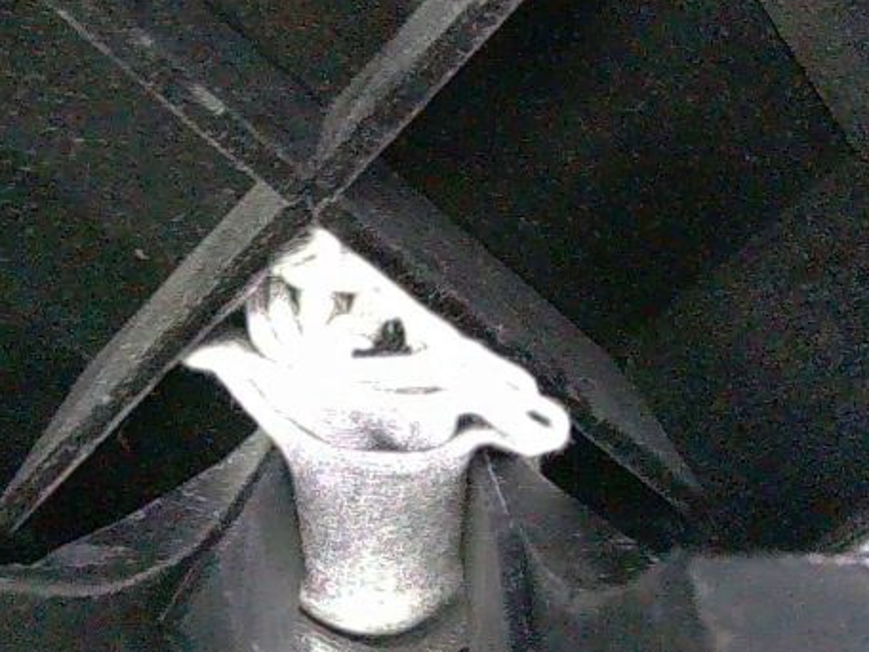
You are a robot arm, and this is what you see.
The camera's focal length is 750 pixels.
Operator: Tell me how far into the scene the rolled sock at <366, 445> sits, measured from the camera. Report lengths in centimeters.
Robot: Around 11.4 centimeters.
